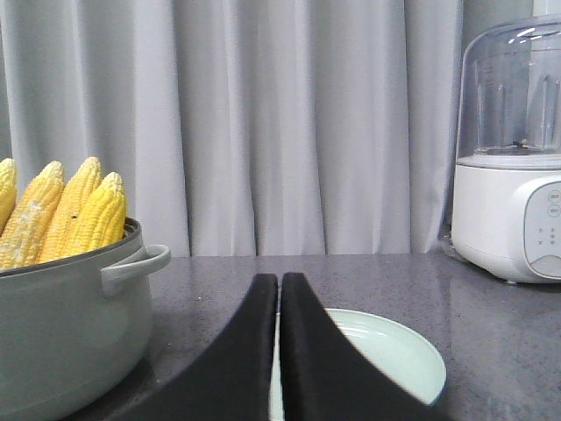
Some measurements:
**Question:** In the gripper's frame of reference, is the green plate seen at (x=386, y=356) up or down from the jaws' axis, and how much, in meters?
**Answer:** Down 0.215 m.

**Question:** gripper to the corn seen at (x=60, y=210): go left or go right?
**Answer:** Left.

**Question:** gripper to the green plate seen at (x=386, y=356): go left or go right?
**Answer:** Right.

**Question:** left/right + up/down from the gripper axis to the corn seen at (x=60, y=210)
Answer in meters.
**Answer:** Left 0.223 m, down 0.105 m.

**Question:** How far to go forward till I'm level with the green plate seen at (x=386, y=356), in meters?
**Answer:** 0.226 m.

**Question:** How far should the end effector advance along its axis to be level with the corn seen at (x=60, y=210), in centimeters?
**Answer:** 32.1 cm.

